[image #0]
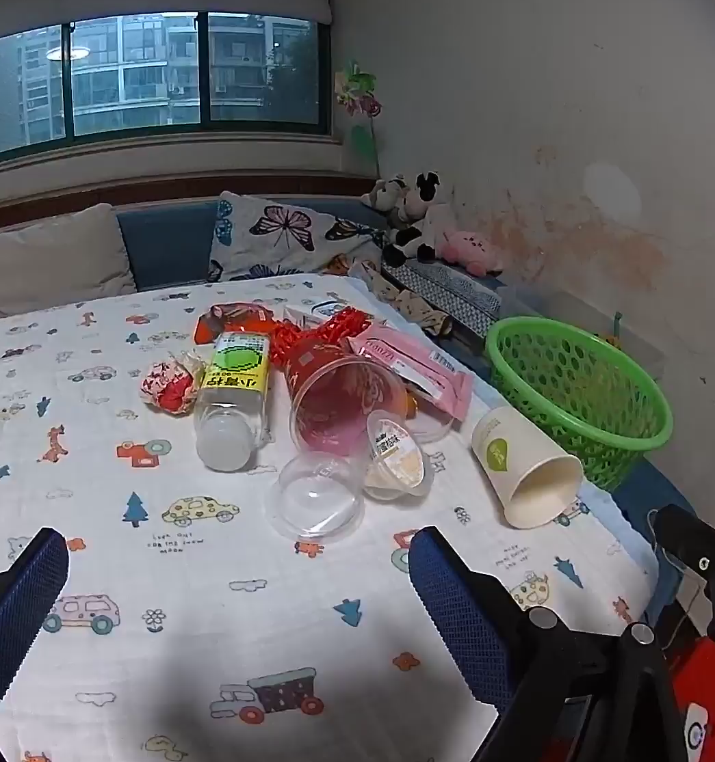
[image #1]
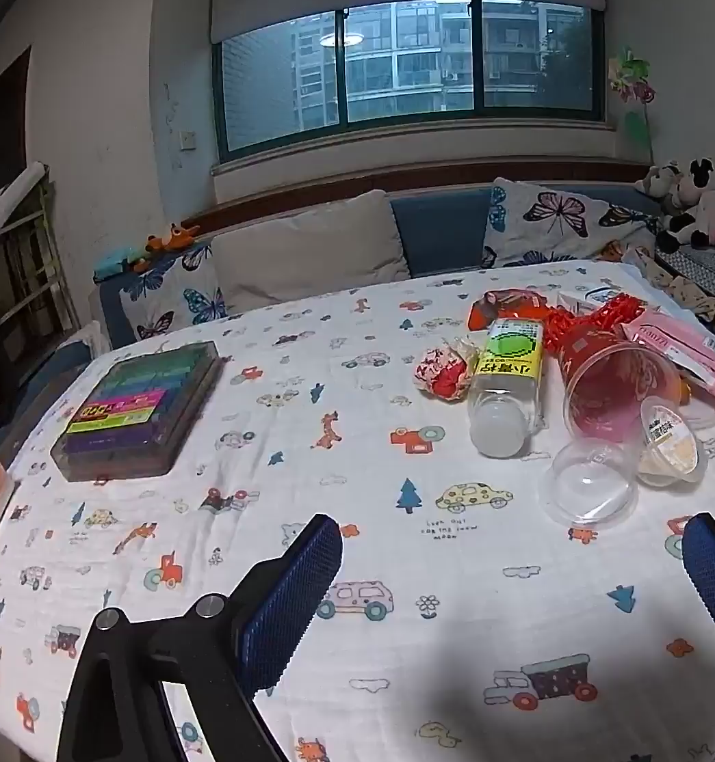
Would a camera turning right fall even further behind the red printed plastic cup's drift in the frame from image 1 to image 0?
Yes
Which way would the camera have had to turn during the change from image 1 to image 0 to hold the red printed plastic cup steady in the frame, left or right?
Left
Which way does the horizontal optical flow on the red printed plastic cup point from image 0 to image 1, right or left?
Right
